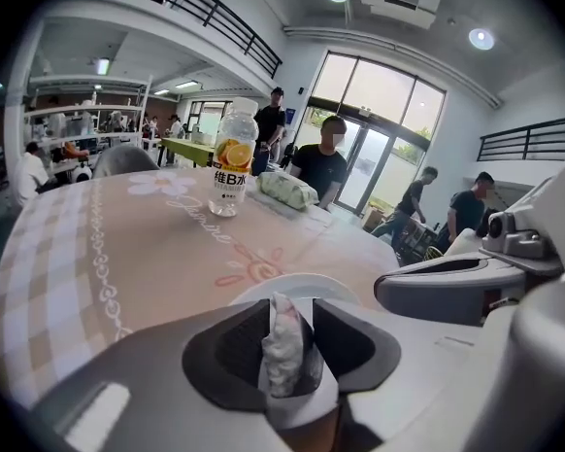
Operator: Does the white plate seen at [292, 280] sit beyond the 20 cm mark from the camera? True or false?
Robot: False.
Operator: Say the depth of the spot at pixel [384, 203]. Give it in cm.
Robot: The distance from the camera to the spot at pixel [384, 203] is 340.6 cm.
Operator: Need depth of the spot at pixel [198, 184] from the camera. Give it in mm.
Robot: From the lens, the spot at pixel [198, 184] is about 344 mm away.
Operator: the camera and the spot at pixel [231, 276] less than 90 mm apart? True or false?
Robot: False.
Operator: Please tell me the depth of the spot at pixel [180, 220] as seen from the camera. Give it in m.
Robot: The range from the camera to the spot at pixel [180, 220] is 0.206 m.
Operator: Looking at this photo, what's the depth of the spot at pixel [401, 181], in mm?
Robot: In this image, the depth of the spot at pixel [401, 181] is roughly 3058 mm.
